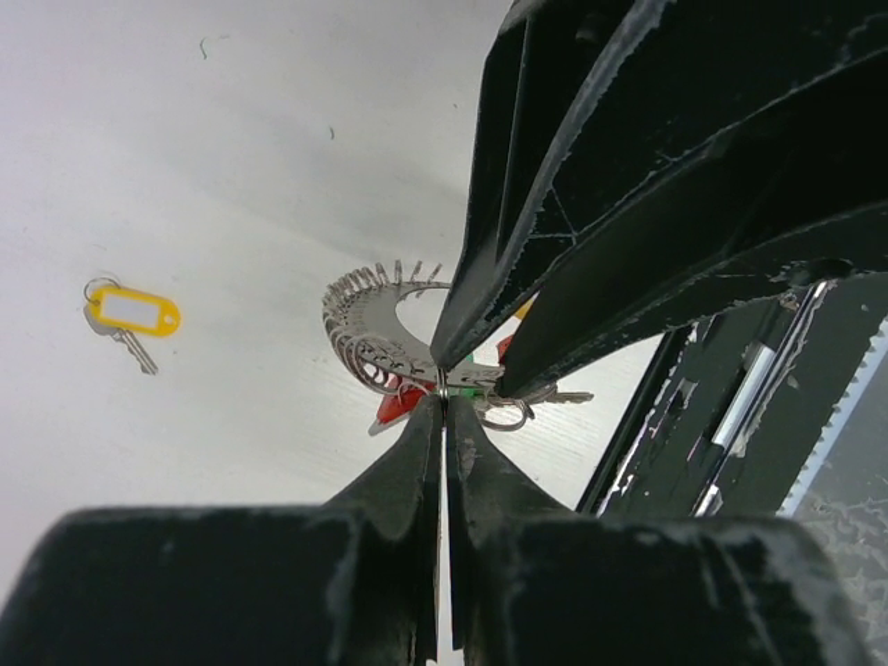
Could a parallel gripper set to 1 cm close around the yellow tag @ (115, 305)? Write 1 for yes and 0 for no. 0
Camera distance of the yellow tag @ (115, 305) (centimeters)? About 30.3 cm.
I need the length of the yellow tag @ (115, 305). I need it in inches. 1.9 in or so.
